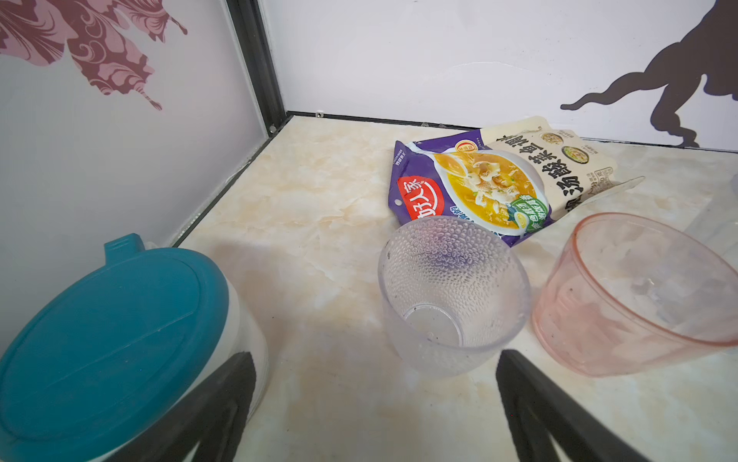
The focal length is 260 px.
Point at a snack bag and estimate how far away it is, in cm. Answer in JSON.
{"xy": [506, 177], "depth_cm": 27.6}
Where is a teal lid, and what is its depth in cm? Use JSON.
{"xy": [101, 363], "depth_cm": 10.1}
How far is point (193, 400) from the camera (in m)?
0.07
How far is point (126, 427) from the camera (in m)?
0.09
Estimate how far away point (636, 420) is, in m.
0.15
